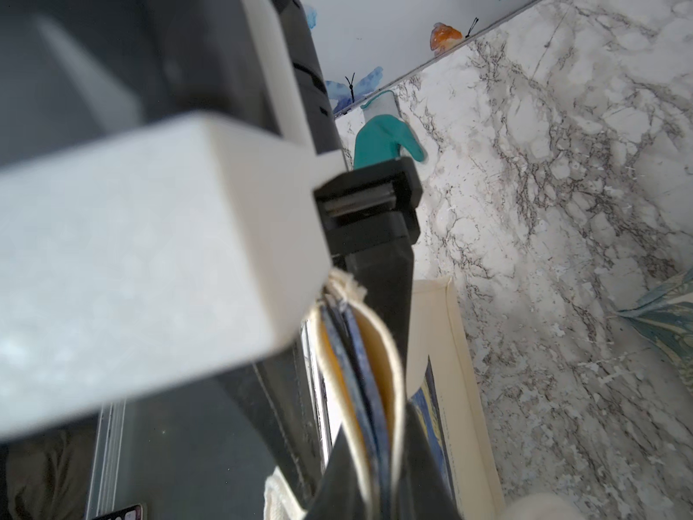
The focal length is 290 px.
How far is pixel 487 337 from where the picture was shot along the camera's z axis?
359mm

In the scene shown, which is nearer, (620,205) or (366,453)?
(366,453)

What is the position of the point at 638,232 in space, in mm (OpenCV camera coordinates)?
(345, -30, 311)

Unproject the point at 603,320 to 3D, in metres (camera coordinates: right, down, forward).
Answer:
(0.294, 0.064, 0.306)

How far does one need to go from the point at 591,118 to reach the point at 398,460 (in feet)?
1.637

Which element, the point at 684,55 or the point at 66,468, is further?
the point at 66,468

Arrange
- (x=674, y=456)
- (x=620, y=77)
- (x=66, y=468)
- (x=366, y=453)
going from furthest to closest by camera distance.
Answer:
(x=66, y=468)
(x=620, y=77)
(x=674, y=456)
(x=366, y=453)

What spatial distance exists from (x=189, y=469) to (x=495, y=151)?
0.695m

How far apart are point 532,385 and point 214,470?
497 millimetres

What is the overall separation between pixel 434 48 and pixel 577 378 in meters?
0.592

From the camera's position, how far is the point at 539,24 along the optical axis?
44.4cm

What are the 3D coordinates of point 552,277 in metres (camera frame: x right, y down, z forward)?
(0.259, 0.020, 0.341)

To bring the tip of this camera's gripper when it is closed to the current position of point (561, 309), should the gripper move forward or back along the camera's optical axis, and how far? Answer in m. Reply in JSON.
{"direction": "forward", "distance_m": 0.232}

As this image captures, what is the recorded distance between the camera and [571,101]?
388mm

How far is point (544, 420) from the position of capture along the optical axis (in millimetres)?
308

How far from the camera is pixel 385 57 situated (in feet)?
1.888

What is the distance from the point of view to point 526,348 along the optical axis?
335 mm

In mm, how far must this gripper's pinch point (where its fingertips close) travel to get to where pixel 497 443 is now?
320

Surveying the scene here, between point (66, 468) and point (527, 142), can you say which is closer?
point (527, 142)

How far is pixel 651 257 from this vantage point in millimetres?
299

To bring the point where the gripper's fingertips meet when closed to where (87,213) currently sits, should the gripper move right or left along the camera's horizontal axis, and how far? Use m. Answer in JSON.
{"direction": "left", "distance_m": 0.040}

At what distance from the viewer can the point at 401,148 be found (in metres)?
0.500

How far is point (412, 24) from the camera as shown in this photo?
52.9cm

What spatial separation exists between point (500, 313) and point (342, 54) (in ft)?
1.710

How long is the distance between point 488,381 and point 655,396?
0.524 ft

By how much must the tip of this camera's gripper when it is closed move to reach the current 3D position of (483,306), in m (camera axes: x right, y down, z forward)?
(0.173, 0.007, 0.276)

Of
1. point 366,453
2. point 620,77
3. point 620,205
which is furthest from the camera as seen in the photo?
point 620,77
